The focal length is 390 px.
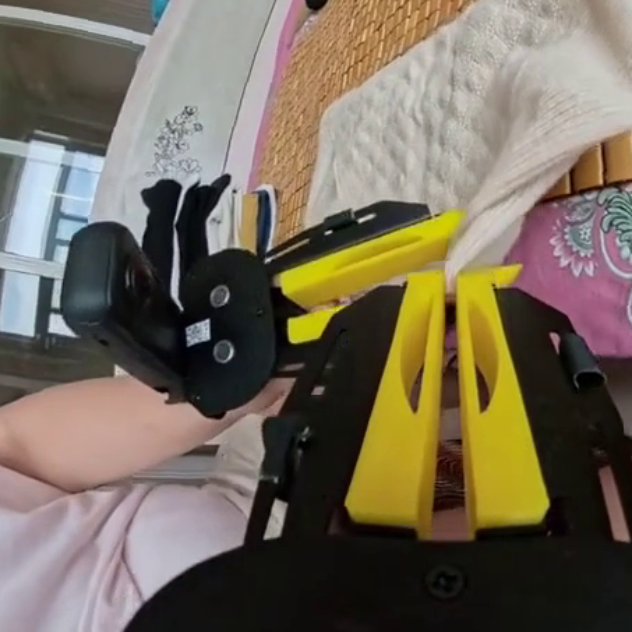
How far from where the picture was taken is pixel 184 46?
1.245m

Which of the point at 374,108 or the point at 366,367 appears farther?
the point at 374,108

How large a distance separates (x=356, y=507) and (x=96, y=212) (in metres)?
1.424

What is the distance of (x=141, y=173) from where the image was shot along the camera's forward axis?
124.7 cm

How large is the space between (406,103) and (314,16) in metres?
1.019

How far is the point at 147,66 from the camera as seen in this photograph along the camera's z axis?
48.18 inches

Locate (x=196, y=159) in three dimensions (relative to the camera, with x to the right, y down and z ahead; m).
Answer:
(-0.434, -0.510, 1.281)

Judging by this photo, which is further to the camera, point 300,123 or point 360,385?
point 300,123

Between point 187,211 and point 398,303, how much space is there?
31.20 inches

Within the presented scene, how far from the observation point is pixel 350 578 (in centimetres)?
5.0

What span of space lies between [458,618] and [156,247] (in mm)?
879

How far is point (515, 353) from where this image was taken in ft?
0.261

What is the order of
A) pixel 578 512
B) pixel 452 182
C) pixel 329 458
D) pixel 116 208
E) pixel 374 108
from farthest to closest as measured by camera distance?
1. pixel 116 208
2. pixel 374 108
3. pixel 452 182
4. pixel 329 458
5. pixel 578 512

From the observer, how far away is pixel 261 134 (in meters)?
1.301

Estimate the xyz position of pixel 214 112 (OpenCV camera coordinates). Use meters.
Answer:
(-0.398, -0.692, 1.284)

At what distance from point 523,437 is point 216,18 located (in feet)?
5.632

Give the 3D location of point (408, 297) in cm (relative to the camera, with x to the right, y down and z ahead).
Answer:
(2.5, -0.5, 10.4)

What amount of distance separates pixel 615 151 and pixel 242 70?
57.65 inches

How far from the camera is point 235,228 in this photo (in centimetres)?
83.7

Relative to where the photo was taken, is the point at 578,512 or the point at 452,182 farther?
the point at 452,182

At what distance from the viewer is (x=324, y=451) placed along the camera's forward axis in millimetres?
74

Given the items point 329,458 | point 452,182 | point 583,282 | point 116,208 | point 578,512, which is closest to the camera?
point 578,512

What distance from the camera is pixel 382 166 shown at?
369mm
